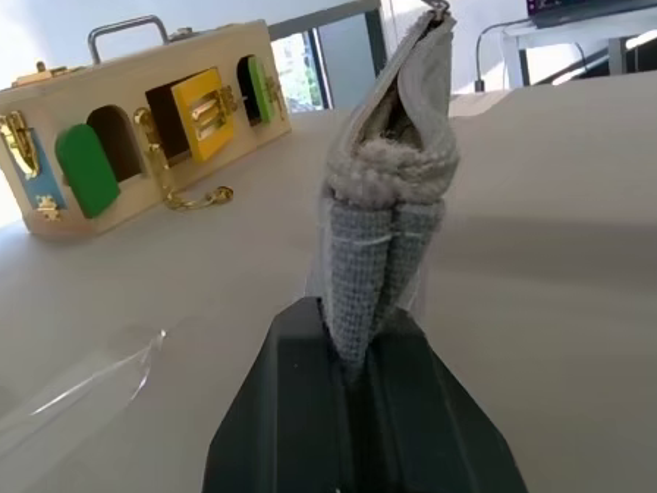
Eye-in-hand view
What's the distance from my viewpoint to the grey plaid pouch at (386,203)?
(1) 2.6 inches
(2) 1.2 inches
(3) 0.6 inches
1
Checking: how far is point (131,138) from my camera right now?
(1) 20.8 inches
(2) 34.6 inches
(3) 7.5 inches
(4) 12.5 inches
1
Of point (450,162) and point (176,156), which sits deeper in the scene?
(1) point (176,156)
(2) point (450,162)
1
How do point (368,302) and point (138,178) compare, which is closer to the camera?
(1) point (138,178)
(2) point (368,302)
2
